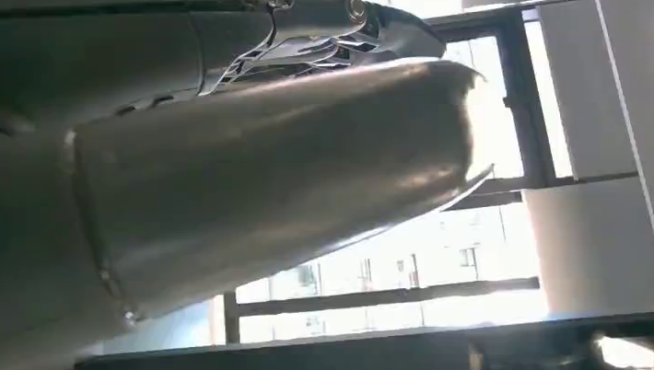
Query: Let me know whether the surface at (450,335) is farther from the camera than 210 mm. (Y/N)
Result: Y
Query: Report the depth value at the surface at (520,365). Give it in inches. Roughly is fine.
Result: Maybe 13 in.
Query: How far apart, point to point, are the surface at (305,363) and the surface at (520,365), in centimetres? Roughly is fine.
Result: I'd say 19 cm.
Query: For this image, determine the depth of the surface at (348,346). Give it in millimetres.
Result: Looks like 353 mm.
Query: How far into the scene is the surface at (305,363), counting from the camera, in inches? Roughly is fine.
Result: It's about 14 in away.
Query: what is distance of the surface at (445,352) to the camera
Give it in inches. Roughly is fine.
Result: Somewhere near 14 in.
